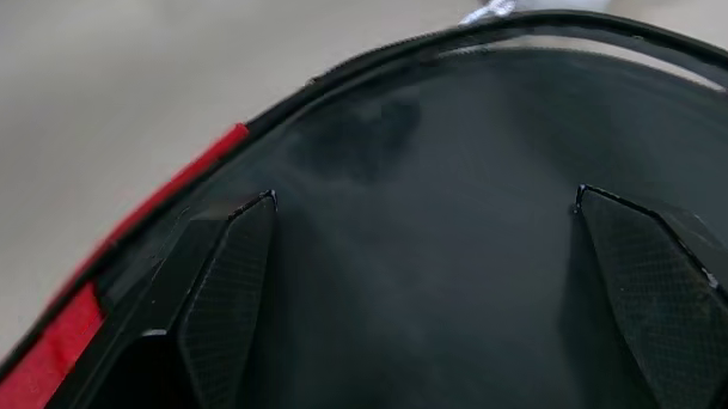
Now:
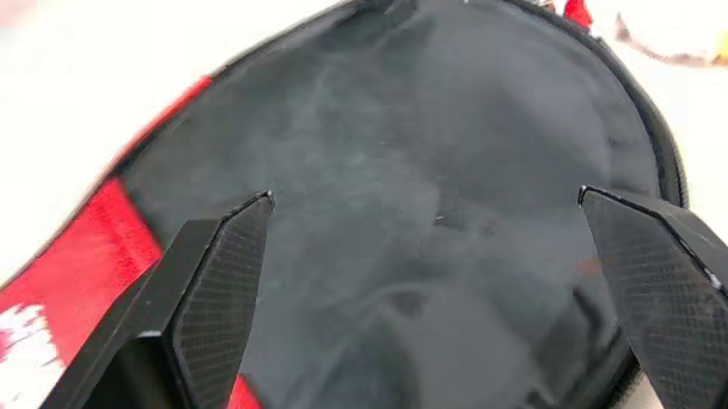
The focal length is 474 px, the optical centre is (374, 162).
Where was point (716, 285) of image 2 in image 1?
on the gripper
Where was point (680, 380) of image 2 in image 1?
on the gripper
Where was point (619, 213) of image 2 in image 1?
on the gripper
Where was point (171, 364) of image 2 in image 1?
on the gripper
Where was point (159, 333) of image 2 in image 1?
on the gripper
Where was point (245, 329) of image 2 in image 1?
on the gripper
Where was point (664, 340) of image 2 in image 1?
on the gripper
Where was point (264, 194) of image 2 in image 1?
on the gripper
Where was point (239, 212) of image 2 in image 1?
on the gripper
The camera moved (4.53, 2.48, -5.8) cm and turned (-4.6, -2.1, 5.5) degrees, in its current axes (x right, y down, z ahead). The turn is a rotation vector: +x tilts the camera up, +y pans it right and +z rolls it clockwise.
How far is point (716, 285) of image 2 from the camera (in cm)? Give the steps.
Match in image 1: it moves with the camera, so can't triangulate
Estimated depth ≈ 6.3 cm
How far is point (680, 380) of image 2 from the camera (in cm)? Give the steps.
Match in image 1: it moves with the camera, so can't triangulate
Estimated depth ≈ 7.0 cm
